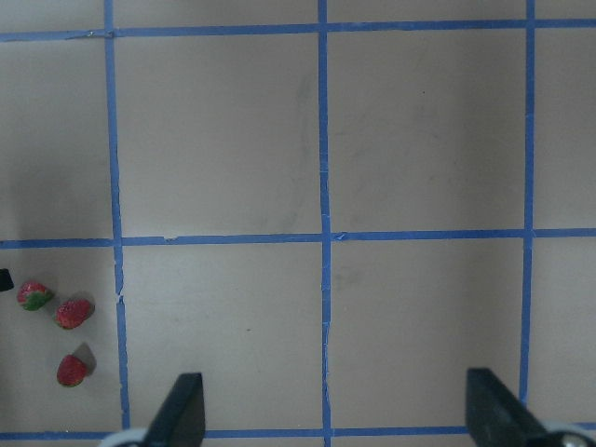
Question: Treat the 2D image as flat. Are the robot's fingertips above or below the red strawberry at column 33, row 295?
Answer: below

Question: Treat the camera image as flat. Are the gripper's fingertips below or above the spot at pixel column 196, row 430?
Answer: above

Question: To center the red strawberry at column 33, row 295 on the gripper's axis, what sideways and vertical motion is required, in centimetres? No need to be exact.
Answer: left: 31 and down: 5

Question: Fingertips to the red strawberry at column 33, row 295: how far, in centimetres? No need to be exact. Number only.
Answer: 44

